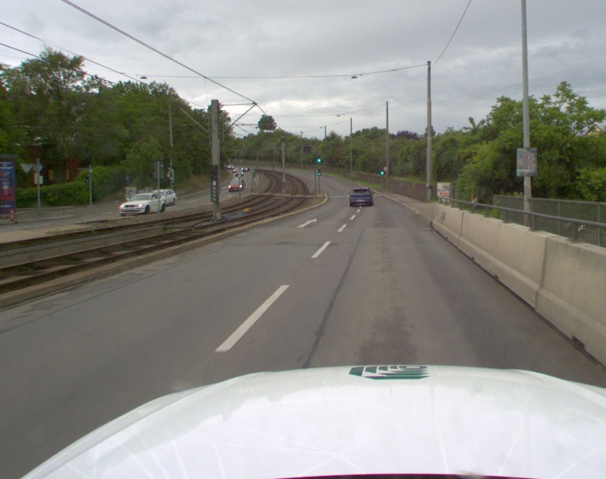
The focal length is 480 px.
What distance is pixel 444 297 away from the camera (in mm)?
6424

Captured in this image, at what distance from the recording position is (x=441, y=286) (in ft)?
23.4

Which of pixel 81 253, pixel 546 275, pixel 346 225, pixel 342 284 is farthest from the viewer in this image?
pixel 346 225

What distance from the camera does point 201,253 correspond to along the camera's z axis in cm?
1195

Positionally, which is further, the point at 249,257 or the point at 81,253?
the point at 81,253

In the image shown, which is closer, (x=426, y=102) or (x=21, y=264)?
(x=21, y=264)

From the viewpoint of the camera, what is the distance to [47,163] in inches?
2481

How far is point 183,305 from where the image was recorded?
21.9ft

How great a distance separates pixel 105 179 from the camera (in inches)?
2362

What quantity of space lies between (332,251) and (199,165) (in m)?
74.8

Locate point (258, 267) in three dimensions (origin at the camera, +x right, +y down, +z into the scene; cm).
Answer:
(-77, 50, 959)

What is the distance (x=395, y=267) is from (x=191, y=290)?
3.63m

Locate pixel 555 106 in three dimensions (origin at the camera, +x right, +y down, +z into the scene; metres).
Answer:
(11.74, -6.00, 19.93)

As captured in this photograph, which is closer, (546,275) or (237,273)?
(546,275)

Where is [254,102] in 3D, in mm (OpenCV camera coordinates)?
(-2485, -7396, 26105)

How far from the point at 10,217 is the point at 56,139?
25.1 metres

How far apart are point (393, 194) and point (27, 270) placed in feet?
148

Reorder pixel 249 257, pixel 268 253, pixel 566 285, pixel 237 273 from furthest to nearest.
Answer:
pixel 268 253
pixel 249 257
pixel 237 273
pixel 566 285

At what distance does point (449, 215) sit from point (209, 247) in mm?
6690

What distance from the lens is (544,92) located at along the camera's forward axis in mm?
20668

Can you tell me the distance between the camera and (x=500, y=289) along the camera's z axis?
22.4 ft

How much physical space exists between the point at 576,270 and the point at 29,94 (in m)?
64.7

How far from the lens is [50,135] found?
56.9 metres
